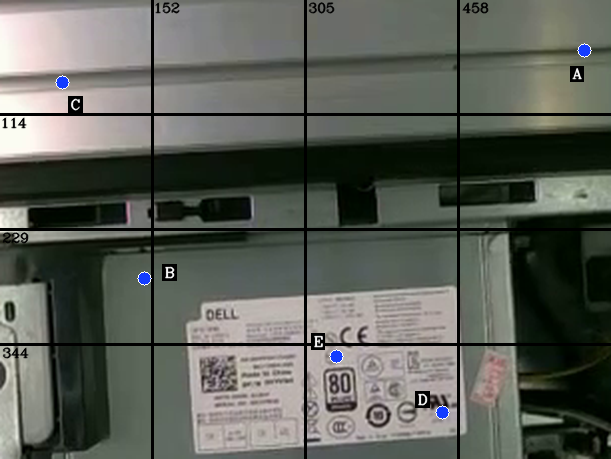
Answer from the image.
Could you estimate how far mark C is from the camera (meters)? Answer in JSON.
{"answer_m": 0.384}
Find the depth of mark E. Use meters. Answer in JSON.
{"answer_m": 0.223}
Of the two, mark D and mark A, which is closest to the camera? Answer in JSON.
{"answer": "mark D"}
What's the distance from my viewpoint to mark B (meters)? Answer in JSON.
{"answer_m": 0.221}
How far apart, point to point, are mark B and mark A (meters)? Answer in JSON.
{"answer_m": 0.273}
